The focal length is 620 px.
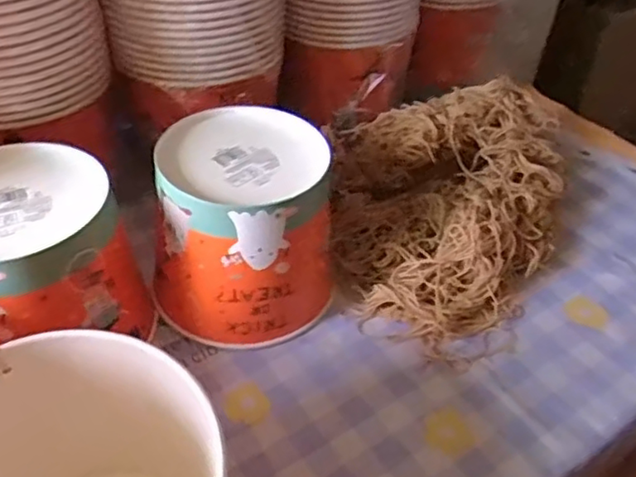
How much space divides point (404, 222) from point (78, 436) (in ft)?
1.081

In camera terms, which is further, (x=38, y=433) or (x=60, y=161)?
(x=60, y=161)

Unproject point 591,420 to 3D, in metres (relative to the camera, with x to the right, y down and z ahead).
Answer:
(0.206, 0.137, 0.468)

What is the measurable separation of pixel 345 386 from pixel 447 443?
84 millimetres

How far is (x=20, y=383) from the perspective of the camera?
1.111 ft

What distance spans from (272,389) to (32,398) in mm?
180

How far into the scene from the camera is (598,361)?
1.679ft

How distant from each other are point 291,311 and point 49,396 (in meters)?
0.199

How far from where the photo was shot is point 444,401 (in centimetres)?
46.4

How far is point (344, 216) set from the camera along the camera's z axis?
0.577 m

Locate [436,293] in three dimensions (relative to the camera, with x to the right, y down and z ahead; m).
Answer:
(0.098, 0.046, 0.518)

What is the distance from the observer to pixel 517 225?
566 mm

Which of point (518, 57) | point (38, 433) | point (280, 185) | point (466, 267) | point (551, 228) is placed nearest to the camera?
point (38, 433)

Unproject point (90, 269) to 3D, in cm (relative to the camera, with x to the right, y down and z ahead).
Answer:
(-15.5, 2.1, 42.3)

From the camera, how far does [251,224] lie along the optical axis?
434 mm

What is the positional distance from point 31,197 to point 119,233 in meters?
0.065

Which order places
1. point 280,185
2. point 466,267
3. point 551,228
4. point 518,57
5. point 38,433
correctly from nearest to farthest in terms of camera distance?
point 38,433 → point 280,185 → point 466,267 → point 551,228 → point 518,57

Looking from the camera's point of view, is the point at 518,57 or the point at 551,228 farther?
the point at 518,57

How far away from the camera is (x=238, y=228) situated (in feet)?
1.433

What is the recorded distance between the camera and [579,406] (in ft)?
1.560

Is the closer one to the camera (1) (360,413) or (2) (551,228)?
(1) (360,413)

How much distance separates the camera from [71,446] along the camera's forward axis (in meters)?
0.357

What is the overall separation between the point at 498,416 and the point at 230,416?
0.197 m
